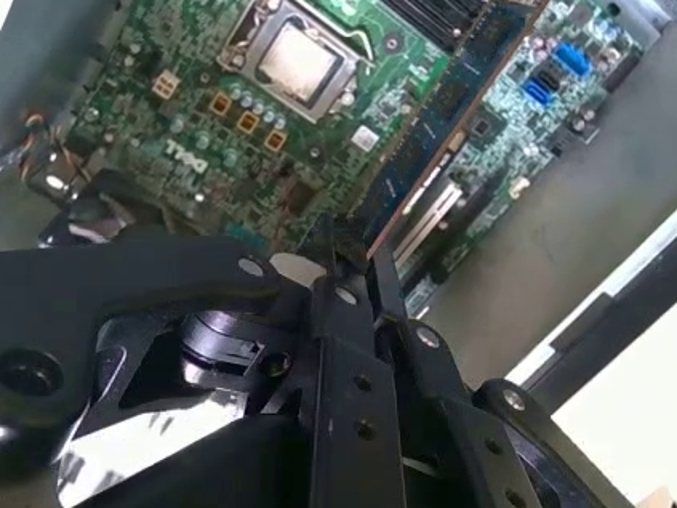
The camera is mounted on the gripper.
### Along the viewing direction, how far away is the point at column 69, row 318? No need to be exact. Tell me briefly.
The range from the camera to the point at column 69, row 318 is 0.08 metres.

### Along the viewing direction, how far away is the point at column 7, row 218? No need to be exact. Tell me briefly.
The range from the camera to the point at column 7, row 218 is 0.28 metres.

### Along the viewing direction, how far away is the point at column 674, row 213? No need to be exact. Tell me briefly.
The range from the camera to the point at column 674, row 213 is 0.24 metres.

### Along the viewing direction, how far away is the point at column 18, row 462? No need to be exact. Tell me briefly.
The range from the camera to the point at column 18, row 462 is 0.06 metres.

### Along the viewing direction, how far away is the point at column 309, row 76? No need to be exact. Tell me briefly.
The range from the camera to the point at column 309, row 76 is 0.36 metres.

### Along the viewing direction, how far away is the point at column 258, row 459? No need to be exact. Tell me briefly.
The range from the camera to the point at column 258, row 459 is 0.08 metres.

